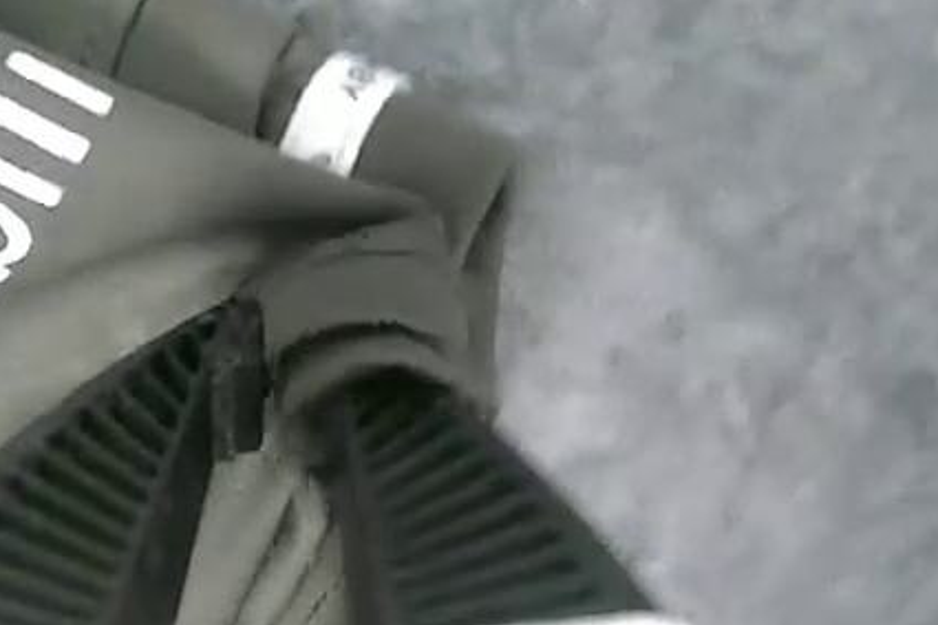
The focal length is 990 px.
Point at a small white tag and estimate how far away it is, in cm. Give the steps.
Pixel: (343, 107)
Edges: (309, 160), (370, 63)
Size in the image = sqrt((370 - 309)**2 + (160 - 63)**2) = 115 px
Real size ~ 1.5 cm
Distance from the camera = focal length * real size / size in the image = 990 * 1.5 / 115 = 12.9 cm
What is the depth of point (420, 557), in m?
0.088
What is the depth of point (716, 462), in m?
0.165
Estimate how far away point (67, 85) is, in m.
0.121
